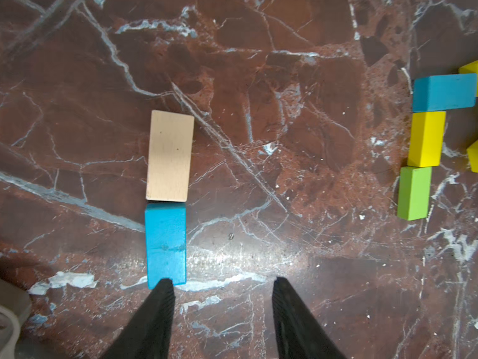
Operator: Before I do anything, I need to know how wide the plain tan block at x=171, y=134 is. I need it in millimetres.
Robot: Around 29 millimetres, I'd say.
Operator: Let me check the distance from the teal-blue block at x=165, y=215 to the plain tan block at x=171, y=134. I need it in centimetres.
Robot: Roughly 5.5 centimetres.
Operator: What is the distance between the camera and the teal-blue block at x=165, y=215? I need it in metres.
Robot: About 0.156 metres.
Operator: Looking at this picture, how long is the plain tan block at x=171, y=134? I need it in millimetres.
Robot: 59 millimetres, roughly.
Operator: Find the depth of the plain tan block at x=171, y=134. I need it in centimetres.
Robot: 14.8 centimetres, roughly.
